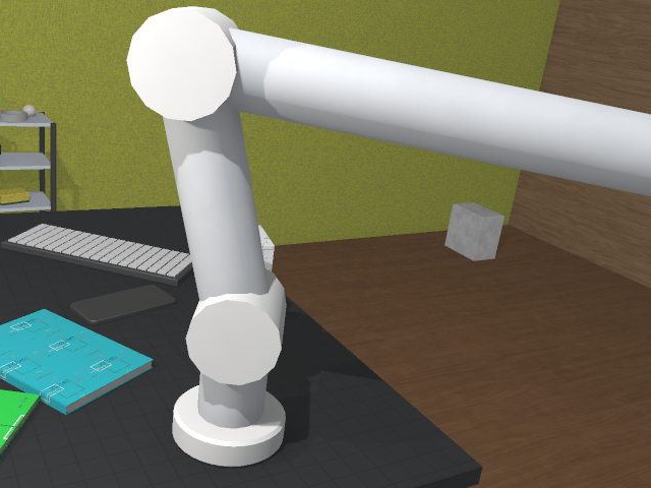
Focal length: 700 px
What depth would a depth sensor at the camera report for the book located at (53, 359)? [m] Return JSON. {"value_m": 0.936}
Is it the keyboard located at (103, 253) or the spot at (225, 255) that's closer to the camera? Return JSON. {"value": "spot at (225, 255)"}
What is the depth value of the spot at (265, 355)? [m] Return JSON. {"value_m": 0.759}
the spot at (499, 451) or the phone located at (122, 304) nearer to camera
Return JSON. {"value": "phone located at (122, 304)"}
Can you tell me whether the spot at (507, 148) or the spot at (477, 442) is closer to the camera? Return JSON. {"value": "spot at (507, 148)"}
